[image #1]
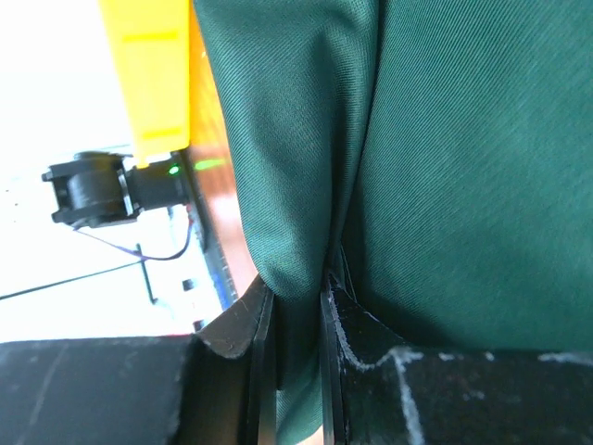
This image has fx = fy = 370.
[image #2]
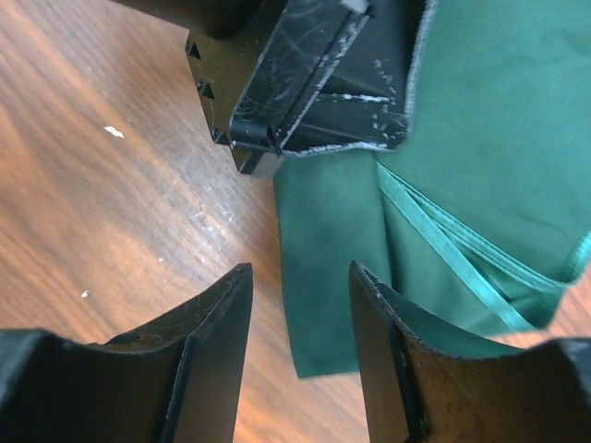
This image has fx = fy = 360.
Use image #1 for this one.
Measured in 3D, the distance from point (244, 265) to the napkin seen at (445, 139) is 25 cm.
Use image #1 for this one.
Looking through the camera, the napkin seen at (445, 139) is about 8 cm away.
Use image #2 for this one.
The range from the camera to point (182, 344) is 7 cm.
